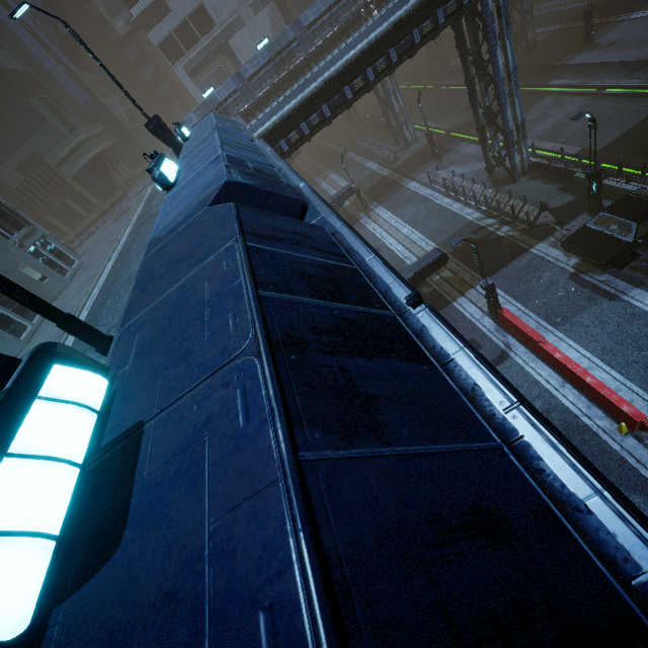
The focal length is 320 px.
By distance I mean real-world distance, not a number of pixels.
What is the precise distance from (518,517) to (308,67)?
115 feet

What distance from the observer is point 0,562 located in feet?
3.34

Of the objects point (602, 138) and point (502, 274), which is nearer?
point (502, 274)

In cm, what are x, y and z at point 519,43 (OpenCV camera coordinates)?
(1906, -2733, 3152)

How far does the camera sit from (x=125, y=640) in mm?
843

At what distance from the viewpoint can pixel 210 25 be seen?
42281 mm

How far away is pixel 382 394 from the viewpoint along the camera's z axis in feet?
4.29

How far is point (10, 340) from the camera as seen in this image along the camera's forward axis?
47.2 feet

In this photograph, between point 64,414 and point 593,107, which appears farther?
point 593,107

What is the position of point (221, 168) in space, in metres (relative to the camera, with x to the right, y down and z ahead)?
(-1.31, -1.98, 4.12)

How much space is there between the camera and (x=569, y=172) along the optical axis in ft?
63.0

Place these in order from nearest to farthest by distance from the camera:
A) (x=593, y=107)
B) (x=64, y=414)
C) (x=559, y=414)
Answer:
(x=64, y=414) → (x=559, y=414) → (x=593, y=107)

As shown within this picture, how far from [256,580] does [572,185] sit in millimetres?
25222

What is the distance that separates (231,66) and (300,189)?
54.2 m

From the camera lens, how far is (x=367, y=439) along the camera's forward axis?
1075 millimetres

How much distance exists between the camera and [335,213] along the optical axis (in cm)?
665

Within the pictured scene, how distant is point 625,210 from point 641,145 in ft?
34.6

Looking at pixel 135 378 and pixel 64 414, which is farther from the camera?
pixel 135 378

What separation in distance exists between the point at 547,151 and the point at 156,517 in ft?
100

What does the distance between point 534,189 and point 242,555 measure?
84.2 feet

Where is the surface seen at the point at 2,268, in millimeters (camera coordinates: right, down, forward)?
(-17766, -3050, 17906)

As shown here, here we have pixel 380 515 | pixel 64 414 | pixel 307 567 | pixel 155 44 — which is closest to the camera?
pixel 307 567

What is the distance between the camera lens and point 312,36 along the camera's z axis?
84.3 ft
